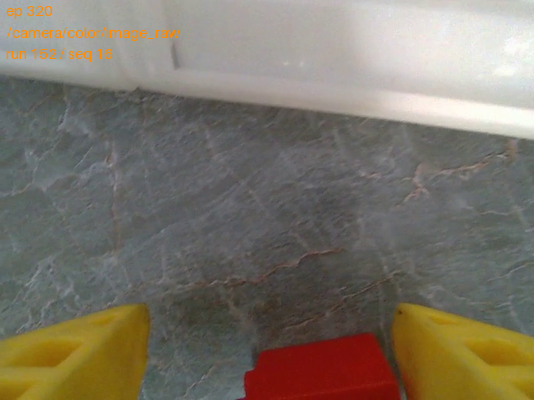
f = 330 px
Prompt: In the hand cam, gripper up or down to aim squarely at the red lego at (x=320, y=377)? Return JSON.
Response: {"value": "down"}

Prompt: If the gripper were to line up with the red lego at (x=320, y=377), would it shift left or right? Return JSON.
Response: {"value": "right"}

